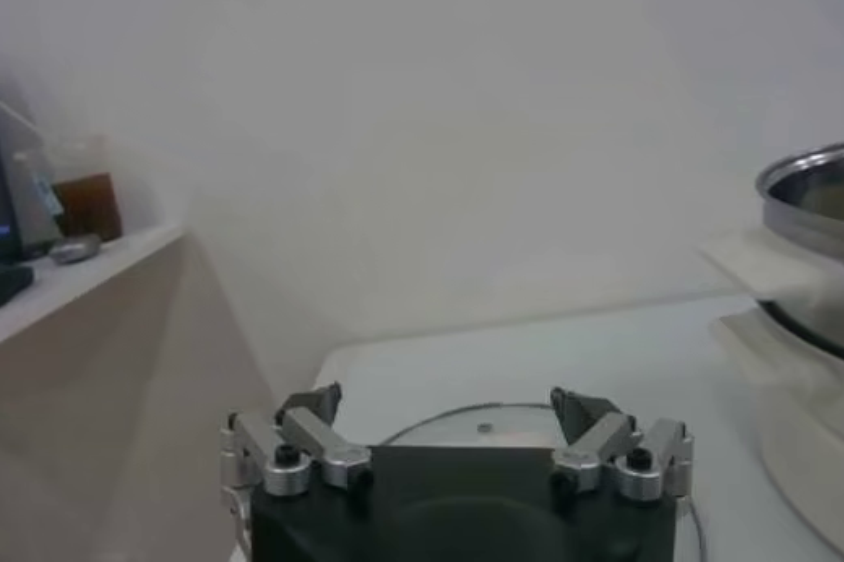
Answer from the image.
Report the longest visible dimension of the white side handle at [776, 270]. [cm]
Approximately 8.0 centimetres
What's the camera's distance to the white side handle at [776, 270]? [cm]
Approximately 29.0 centimetres
